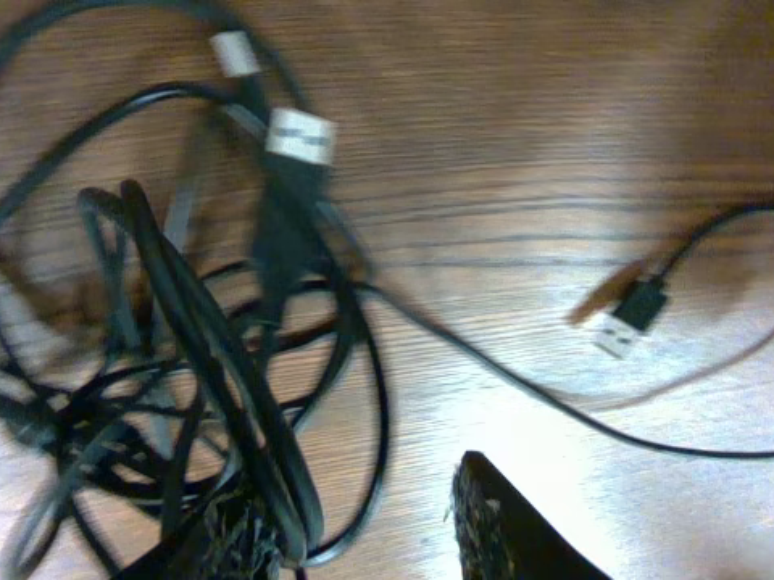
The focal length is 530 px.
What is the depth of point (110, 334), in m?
0.158
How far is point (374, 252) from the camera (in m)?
0.170
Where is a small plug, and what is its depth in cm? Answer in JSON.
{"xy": [631, 319], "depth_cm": 19.9}
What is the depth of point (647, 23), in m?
0.163
